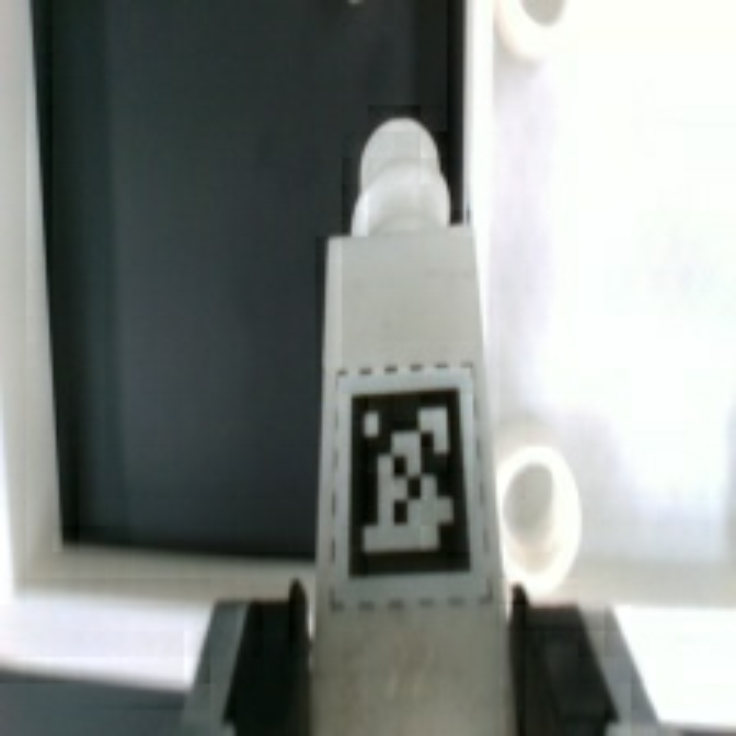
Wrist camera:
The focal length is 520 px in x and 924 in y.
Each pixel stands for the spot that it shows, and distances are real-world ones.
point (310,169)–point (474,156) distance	2.7 inches
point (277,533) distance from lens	9.2 inches
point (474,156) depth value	7.8 inches
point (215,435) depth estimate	9.2 inches
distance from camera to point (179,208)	8.8 inches
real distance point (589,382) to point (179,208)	7.0 inches
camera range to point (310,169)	8.6 inches
